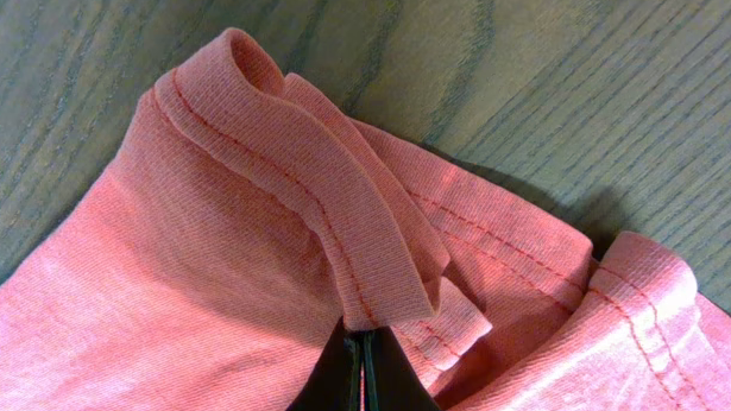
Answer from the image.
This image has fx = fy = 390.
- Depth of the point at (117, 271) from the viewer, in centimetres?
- Maybe 11.1 cm.
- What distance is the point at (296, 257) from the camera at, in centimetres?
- 10.2 cm.
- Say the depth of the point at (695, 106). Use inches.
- The point at (695, 106) sits about 4.0 in away.
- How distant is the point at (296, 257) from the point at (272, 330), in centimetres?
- Approximately 2.7 cm.
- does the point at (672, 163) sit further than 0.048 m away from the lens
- Yes.
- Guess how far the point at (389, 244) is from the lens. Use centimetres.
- It's 8.9 cm away.
